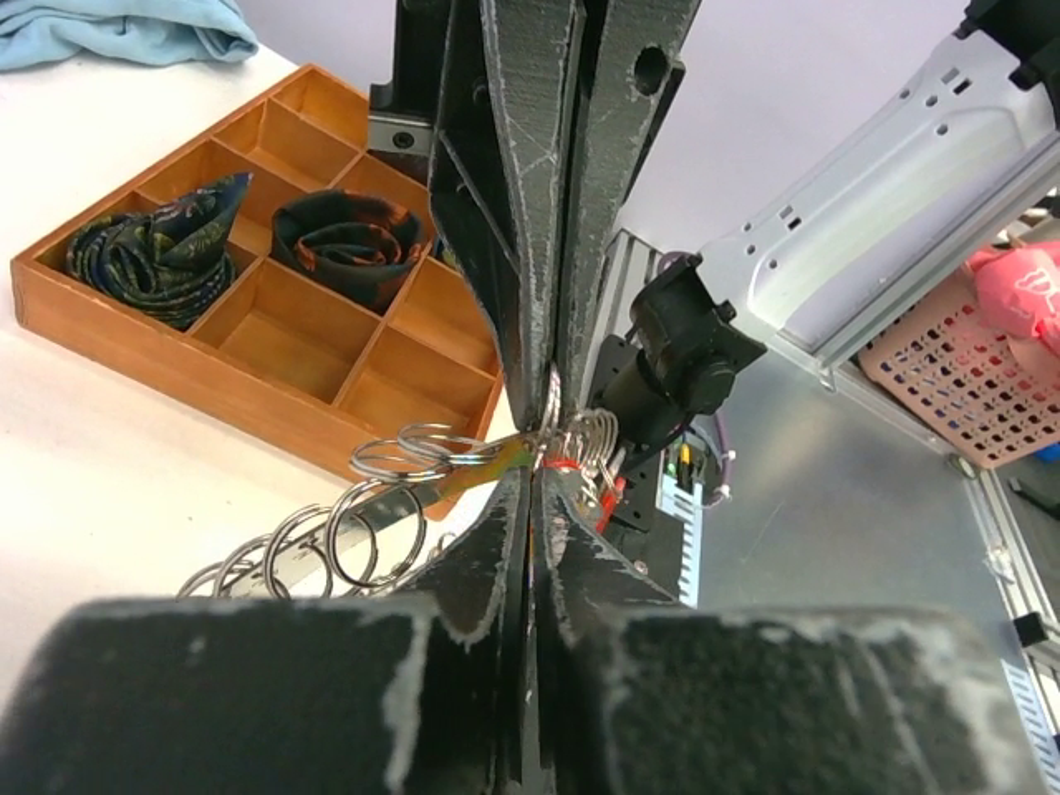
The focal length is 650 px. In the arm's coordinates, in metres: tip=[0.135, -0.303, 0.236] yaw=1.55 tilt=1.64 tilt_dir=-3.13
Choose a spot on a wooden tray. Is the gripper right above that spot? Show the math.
Wooden tray: at (315, 373)
Where the gripper would land: (529, 479)
Offset right in the image: about -0.053 m
Offset up in the image: about 0.213 m
Image right, in the arm's axes = (cos(yaw), sin(yaw)) = (cos(1.55), sin(1.55)) = (0.021, 1.000)
Image up, in the arm's axes = (-sin(yaw), cos(yaw)) = (-1.000, 0.021)
Move = offset right * image right + offset up * image up = -0.053 * (0.021, 1.000) + 0.213 * (-1.000, 0.021) = (-0.214, -0.049) m
Target = tip + move = (0.135, -0.303) + (-0.214, -0.049) = (-0.079, -0.352) m
Length of the move = sqrt((-0.214)^2 + (-0.049)^2) = 0.220 m
Lined up (within 0.02 m)? 0.220 >= 0.02, so no
